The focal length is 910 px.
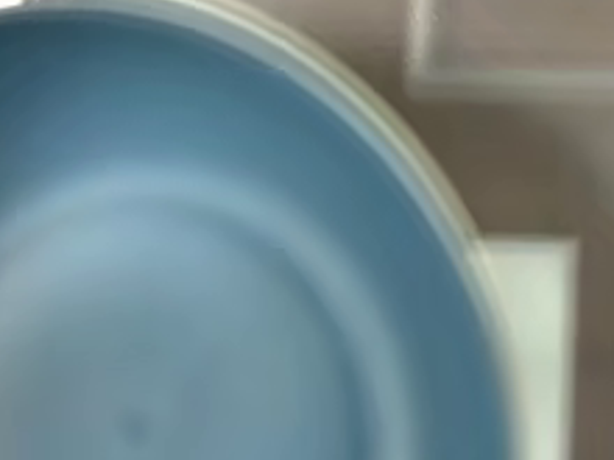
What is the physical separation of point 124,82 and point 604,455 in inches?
5.92

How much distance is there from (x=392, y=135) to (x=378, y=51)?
0.022 metres

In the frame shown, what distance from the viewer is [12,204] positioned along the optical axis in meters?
0.243

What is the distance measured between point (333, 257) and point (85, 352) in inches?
2.87

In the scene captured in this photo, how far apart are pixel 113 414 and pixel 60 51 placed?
0.305 ft

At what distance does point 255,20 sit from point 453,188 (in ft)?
0.225

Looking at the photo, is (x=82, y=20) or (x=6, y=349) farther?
(x=6, y=349)

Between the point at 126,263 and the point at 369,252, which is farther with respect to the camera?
the point at 126,263

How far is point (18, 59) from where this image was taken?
22.0 cm

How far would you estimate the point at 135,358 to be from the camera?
0.244 meters

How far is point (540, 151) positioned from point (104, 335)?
121 mm

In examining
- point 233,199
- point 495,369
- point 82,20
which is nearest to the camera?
point 495,369

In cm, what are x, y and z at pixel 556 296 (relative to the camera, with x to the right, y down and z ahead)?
(6.3, 1.7, 22.2)

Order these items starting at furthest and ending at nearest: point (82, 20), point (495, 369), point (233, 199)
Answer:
1. point (233, 199)
2. point (82, 20)
3. point (495, 369)

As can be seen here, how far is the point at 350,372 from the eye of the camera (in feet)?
0.722

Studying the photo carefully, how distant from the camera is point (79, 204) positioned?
0.243m

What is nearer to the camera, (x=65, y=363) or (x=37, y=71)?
(x=37, y=71)

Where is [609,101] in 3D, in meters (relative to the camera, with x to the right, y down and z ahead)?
(0.075, -0.032, 0.215)

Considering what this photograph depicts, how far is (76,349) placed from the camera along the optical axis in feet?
0.809

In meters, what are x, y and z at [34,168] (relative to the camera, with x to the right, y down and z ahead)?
(-0.067, -0.016, 0.241)

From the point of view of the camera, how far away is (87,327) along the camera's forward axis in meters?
0.246

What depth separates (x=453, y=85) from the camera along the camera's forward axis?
228 mm

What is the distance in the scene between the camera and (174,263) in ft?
0.791
